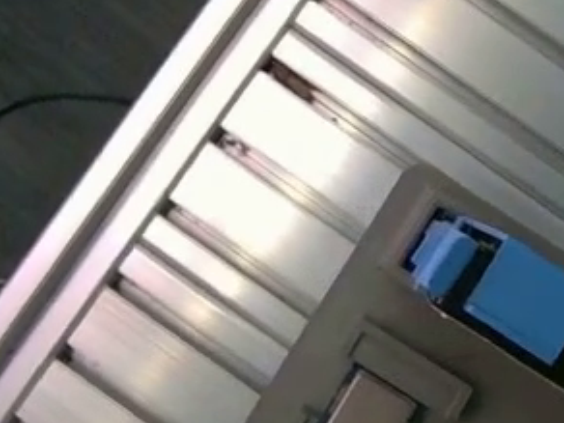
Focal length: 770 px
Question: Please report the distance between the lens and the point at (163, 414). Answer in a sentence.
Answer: The estimated depth of the point at (163, 414) from the camera is 36.3 cm.

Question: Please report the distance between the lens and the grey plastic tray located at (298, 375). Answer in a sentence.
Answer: The estimated depth of the grey plastic tray located at (298, 375) from the camera is 34.4 cm.

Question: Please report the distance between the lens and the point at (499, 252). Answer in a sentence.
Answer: The estimated depth of the point at (499, 252) from the camera is 18.5 cm.

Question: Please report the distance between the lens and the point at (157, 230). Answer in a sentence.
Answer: The estimated depth of the point at (157, 230) from the camera is 36.3 cm.

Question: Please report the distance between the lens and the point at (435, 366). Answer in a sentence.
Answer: The estimated depth of the point at (435, 366) from the camera is 32.5 cm.

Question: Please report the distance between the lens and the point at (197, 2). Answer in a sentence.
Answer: The estimated depth of the point at (197, 2) from the camera is 122.0 cm.

